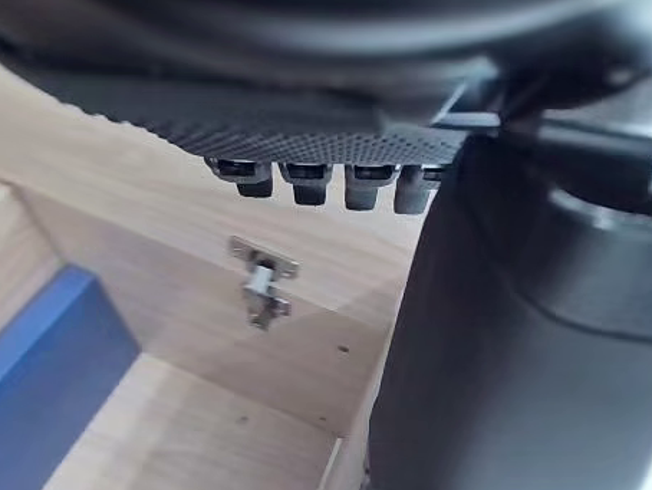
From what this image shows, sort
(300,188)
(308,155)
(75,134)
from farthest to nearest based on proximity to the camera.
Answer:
(75,134), (300,188), (308,155)

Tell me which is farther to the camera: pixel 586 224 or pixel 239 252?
pixel 239 252

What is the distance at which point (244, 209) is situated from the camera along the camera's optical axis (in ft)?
0.94

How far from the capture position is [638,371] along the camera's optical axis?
0.04m

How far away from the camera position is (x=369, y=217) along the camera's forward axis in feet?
0.83

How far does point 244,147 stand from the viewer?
0.256ft

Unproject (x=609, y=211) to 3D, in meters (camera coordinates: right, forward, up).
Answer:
(0.027, 0.040, 0.003)

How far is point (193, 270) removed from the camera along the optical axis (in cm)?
36.4

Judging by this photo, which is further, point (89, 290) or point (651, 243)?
point (89, 290)

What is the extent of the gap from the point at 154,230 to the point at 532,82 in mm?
330

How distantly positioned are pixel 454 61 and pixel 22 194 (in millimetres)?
424

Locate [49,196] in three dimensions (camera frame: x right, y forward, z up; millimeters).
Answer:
(-226, 360, 40)

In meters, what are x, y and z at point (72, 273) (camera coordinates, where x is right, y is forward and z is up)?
(-0.264, 0.457, -0.030)

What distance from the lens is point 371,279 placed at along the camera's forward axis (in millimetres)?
287

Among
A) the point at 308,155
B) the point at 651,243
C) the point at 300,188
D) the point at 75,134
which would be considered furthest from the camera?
the point at 75,134

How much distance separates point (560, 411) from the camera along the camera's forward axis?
47mm

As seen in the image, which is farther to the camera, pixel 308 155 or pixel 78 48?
pixel 308 155

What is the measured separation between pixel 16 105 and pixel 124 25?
1.071ft

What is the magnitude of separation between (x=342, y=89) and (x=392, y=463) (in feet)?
0.19

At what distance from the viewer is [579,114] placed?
4.6 centimetres

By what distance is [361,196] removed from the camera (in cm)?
14.1

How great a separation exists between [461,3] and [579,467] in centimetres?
5.4

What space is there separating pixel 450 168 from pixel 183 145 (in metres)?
0.05
